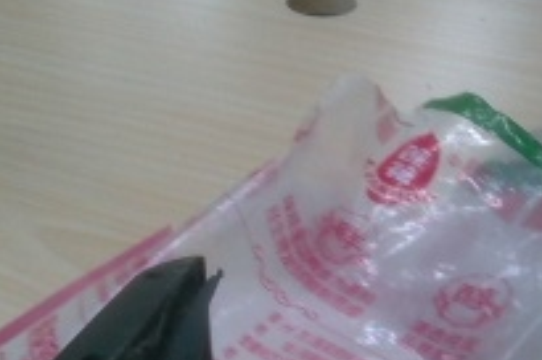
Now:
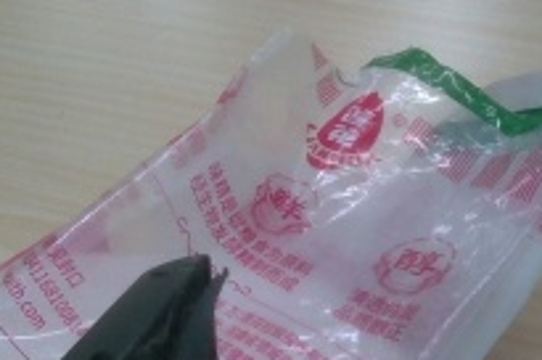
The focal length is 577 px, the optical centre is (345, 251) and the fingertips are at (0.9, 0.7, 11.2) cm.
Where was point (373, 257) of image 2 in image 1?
[432, 290]
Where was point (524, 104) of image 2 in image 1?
out of view
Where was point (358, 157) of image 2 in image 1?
[415, 194]
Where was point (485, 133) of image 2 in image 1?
[534, 176]
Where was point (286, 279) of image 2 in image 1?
[351, 307]
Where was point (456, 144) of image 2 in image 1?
[507, 185]
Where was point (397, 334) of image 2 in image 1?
out of view
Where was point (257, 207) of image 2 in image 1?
[322, 238]
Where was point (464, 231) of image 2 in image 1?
[518, 269]
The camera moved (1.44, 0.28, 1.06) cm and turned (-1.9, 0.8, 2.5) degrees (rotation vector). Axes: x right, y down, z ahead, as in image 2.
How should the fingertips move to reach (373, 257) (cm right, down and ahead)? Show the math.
Same point in image 1: (432, 290)
Lens distortion: small
Corrected for the turn = (432, 290) rotated by (1.9, -0.8, -2.5) degrees = (425, 267)
Shift in x = 425 - 373 = 52 px
Pixels from centre = 425 - 345 = 80 px
Depth = (focal length · move right - pixels from centre · move ahead) / shift = (577 · 1.44 - 80 · 1.06) / 52 = (830.88 - 84.8) / 52 = 746.08 / 52 = 14.3 cm
Right of the camera = (x - centre x) · depth / focal length = (373 - 345) · 14.3 / 577 = 0.7 cm
Down from the camera = (y - centre y) · depth / focal length = (257 - 251) · 14.3 / 577 = 0.1 cm
From the fingertips = (right, down, depth) - fingertips = (0.7, 0.1, 14.3) - (0.9, 0.7, 11.2) = (-0.2, -0.6, 3.1) cm
Would closing now pinch that exact spot? no
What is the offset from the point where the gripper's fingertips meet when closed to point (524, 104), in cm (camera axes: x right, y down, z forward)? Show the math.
Same point in image 1: out of view, so can't triangulate
Estimated depth ≈ 16.6 cm
Right of the camera = (x - centre x) · depth / focal length = (524 - 345) · 16.6 / 577 = 5.1 cm
Down from the camera = (y - centre y) · depth / focal length = (104 - 251) · 16.6 / 577 = -4.2 cm
From the fingertips = (right, down, depth) - fingertips = (5.1, -4.2, 16.6) - (0.9, 0.7, 11.2) = (4.2, -4.9, 5.4) cm
Would closing now pinch that exact spot? no
